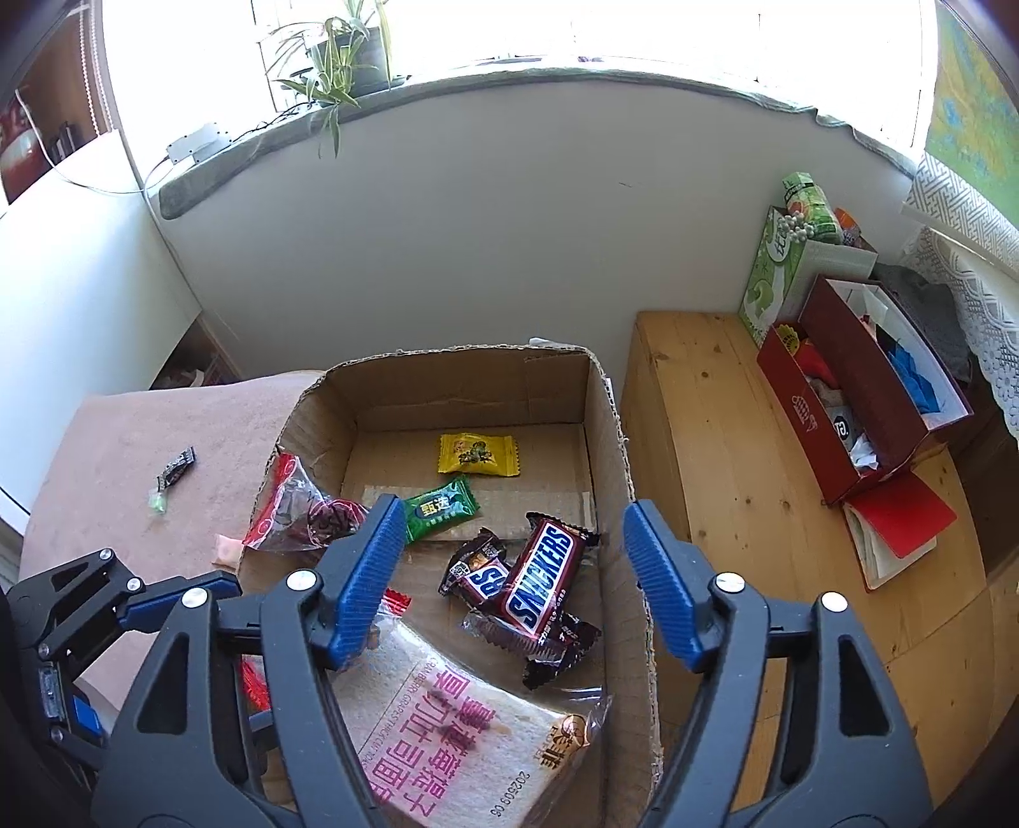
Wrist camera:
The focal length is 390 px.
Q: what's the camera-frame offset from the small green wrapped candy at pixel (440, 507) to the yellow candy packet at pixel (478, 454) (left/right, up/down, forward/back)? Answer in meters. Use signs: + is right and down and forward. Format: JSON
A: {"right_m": 0.020, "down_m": -0.028, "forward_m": 0.016}
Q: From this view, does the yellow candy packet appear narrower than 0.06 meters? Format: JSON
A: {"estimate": true}
